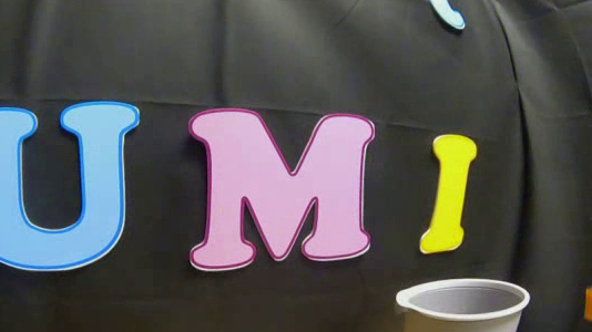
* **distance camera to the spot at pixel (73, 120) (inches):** 18.0
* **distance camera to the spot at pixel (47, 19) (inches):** 17.6
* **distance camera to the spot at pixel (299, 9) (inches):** 25.2
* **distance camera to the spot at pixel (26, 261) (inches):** 16.1
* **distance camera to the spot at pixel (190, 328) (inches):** 20.6
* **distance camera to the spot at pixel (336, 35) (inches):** 26.2
